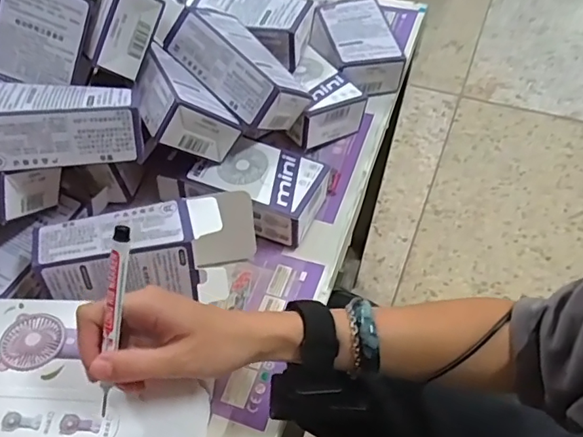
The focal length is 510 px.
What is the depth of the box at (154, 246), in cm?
46.2
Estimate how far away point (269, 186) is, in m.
0.496
